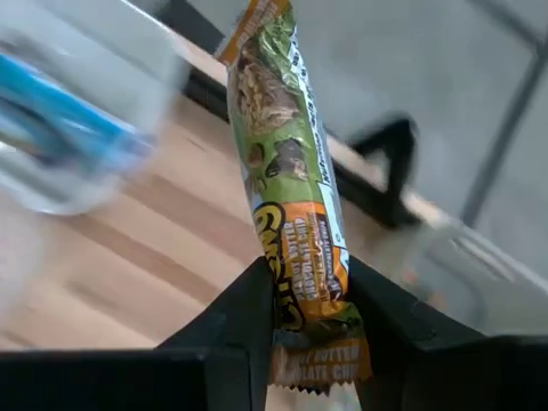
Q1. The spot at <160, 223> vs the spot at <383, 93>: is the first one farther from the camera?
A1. No.

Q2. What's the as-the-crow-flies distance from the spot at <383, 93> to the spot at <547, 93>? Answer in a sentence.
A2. I get 0.699 m.

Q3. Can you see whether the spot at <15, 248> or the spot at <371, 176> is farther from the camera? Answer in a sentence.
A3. I'd go with the spot at <371, 176>.

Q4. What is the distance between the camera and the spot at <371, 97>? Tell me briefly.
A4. Depth: 1.233 m.

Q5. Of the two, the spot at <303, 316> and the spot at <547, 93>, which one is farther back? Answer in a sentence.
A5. I think the spot at <547, 93>.

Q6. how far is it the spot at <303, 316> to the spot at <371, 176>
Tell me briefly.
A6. Roughly 0.266 m.

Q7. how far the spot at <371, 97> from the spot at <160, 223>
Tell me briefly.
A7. Estimated: 1.088 m.

